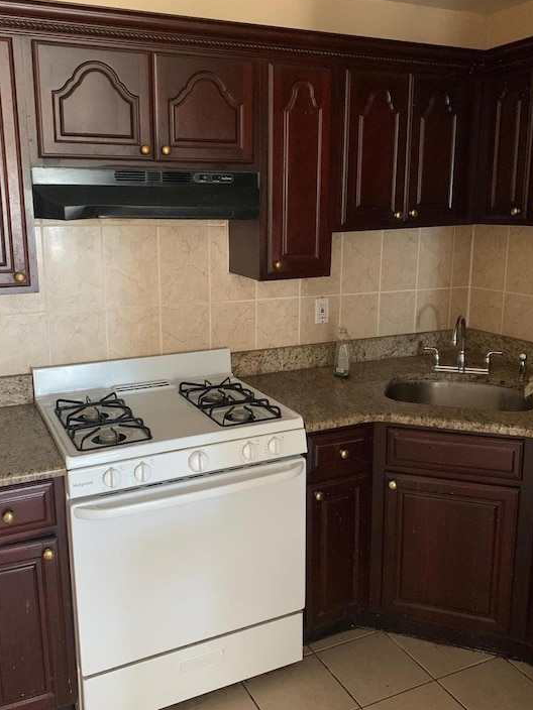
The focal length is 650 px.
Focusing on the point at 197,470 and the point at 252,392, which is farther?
the point at 252,392

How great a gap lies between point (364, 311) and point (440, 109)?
35.7 inches

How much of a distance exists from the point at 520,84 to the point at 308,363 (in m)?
1.39

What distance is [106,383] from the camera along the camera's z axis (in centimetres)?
247

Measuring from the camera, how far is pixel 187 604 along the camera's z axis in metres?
2.08

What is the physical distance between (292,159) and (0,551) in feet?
5.23

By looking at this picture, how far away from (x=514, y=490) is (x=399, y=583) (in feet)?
1.86

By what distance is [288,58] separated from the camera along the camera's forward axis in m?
2.24

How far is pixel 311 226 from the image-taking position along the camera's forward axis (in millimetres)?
2422

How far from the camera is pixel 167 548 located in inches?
78.7

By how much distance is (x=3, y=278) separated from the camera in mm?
2016

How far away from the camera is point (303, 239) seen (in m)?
2.42

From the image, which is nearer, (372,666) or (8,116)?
(8,116)

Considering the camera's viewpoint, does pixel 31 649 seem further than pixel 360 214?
No

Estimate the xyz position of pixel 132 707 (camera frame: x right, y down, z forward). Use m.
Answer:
(-0.42, 1.10, 2.06)

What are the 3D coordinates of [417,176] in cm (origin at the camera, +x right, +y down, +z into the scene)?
(61, -72, 262)

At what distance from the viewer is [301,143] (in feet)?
7.63

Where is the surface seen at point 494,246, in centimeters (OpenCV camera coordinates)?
(106, -50, 303)

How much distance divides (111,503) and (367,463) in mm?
961

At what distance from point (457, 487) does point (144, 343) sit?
1.28 m

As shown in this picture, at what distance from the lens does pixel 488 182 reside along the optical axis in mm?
2692
